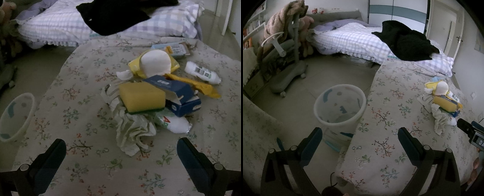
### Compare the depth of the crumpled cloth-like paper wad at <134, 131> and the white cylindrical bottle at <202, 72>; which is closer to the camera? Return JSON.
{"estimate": "crumpled cloth-like paper wad"}

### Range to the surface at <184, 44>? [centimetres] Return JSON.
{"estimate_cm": 33.7}

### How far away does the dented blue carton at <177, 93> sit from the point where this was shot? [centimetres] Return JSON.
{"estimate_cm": 19.3}

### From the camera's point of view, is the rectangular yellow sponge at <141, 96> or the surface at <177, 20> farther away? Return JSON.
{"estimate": "surface at <177, 20>"}

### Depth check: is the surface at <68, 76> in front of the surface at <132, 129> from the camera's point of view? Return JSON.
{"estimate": false}

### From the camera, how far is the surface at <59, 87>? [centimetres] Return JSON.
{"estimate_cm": 34.1}

